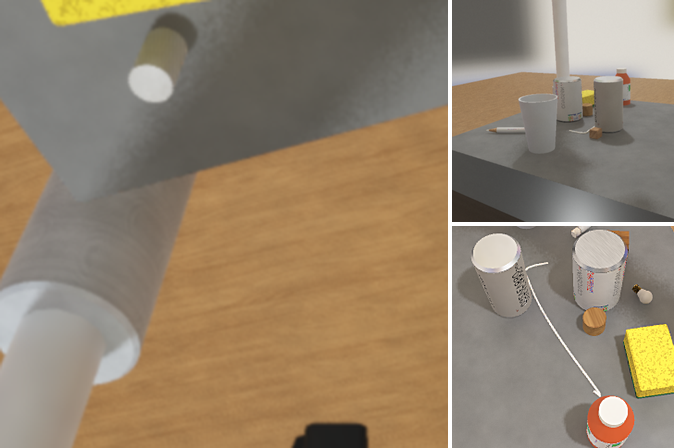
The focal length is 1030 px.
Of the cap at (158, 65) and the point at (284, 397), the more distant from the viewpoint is the point at (284, 397).
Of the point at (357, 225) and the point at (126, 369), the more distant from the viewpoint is the point at (357, 225).
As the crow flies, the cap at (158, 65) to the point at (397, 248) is 1.05 m.
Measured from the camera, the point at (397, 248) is 1.46 m away.
